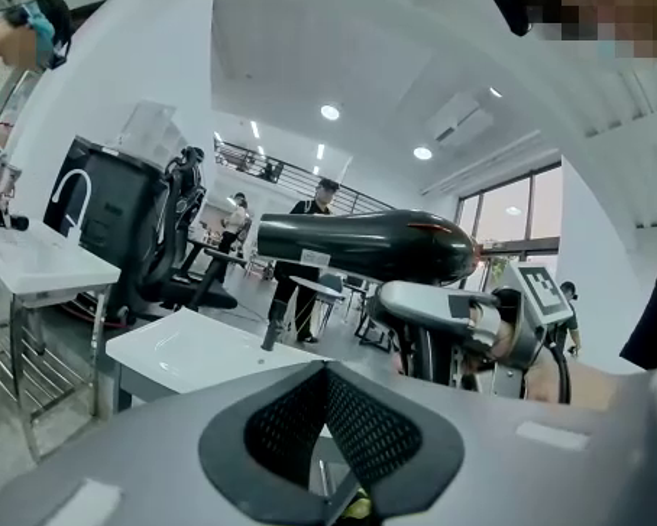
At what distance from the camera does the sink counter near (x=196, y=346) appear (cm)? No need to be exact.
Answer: Close to 55 cm.
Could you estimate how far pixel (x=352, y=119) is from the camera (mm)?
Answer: Roughly 5093 mm.
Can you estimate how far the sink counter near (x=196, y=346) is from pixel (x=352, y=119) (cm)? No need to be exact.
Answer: approx 615 cm
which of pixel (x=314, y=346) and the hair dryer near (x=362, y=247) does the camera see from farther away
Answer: Looks like pixel (x=314, y=346).
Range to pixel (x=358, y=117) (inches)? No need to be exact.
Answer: Estimated at 196 in.
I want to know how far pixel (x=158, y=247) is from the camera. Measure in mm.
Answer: Somewhere near 991 mm.
